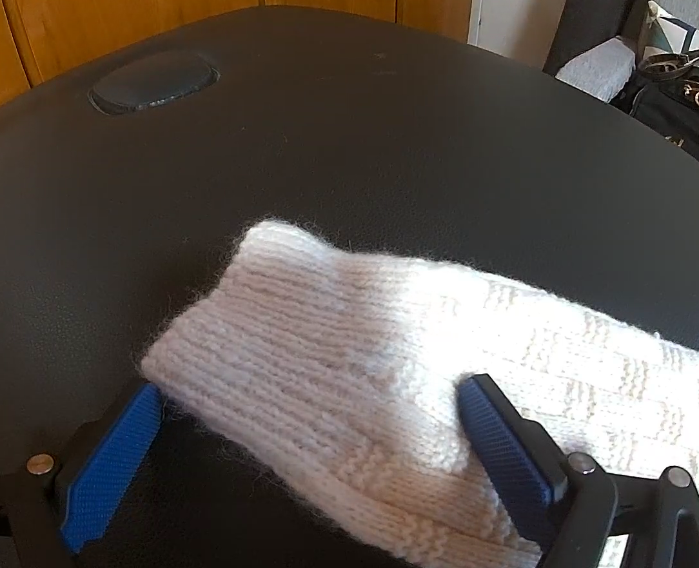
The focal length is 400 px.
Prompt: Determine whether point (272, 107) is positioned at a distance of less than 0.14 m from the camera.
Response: no

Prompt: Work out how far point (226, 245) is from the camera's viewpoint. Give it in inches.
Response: approximately 6.1 in

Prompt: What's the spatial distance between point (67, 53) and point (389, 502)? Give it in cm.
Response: approximately 59.7 cm

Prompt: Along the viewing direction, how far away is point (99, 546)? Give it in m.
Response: approximately 0.081 m

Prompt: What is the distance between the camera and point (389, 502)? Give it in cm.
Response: approximately 9.5 cm

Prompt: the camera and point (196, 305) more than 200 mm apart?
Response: no

